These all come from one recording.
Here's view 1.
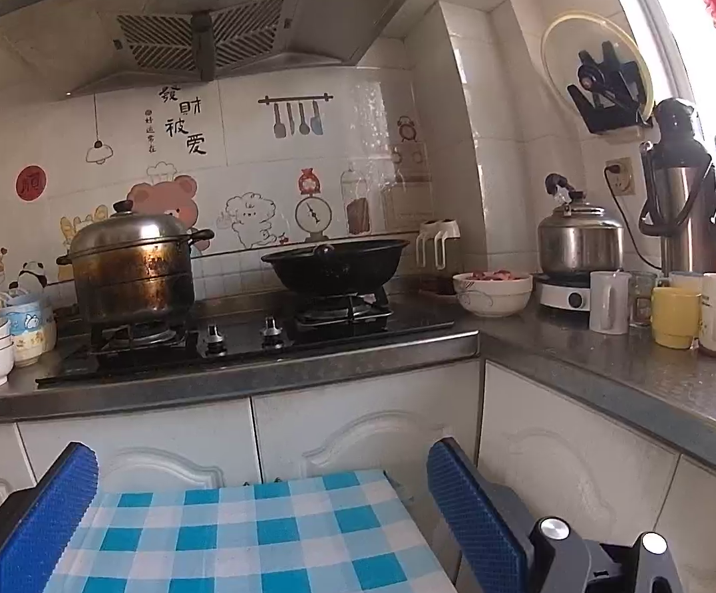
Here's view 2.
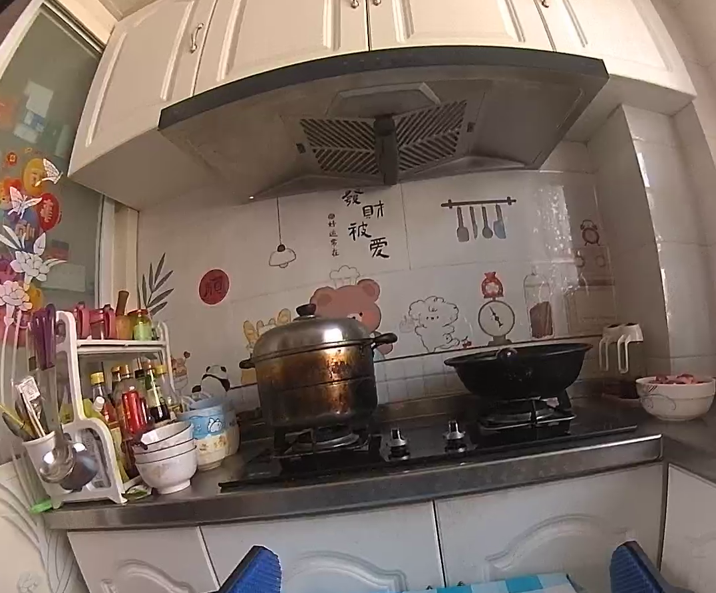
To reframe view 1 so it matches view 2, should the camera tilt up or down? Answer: Up.
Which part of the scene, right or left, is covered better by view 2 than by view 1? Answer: Left.
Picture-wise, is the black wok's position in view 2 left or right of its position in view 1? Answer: Right.
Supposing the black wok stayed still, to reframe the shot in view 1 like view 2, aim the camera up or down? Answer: Up.
